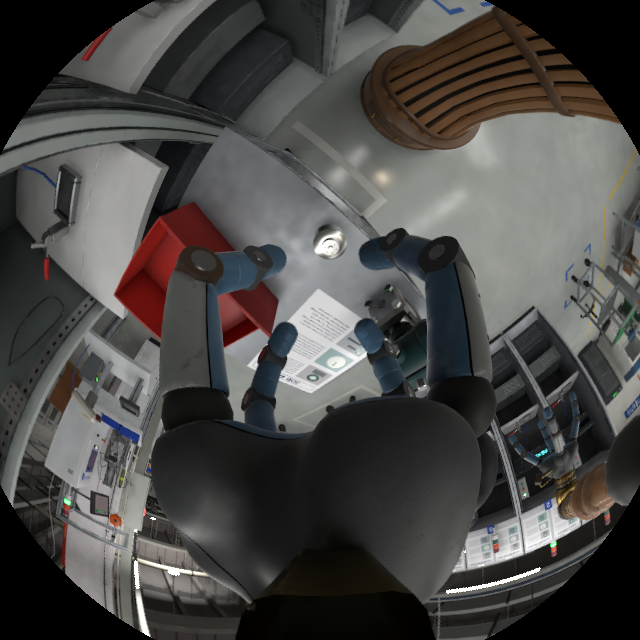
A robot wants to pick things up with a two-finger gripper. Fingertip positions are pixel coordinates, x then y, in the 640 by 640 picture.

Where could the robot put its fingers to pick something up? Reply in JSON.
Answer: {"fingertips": [[306, 244], [351, 237]]}

